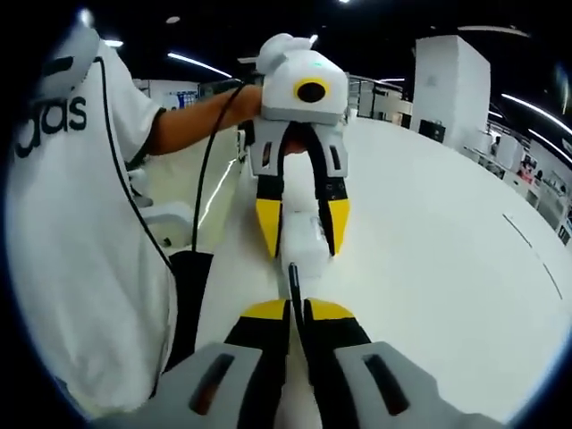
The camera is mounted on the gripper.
<question>Let me know the depth of the white bench near <429, 250>. I need it in cm. Tell me briefly.</question>
<answer>About 17.6 centimeters.</answer>
<question>How far does the spot at pixel <324, 132> lie from the point of view of this shot? I need it in cm. Tell me briefly.</question>
<answer>The camera is 16.3 centimeters from the spot at pixel <324, 132>.</answer>
<question>How far is the white charger near <302, 241> from where the picture was taken? I need it in cm. Tell me briefly.</question>
<answer>Looks like 14.0 centimeters.</answer>
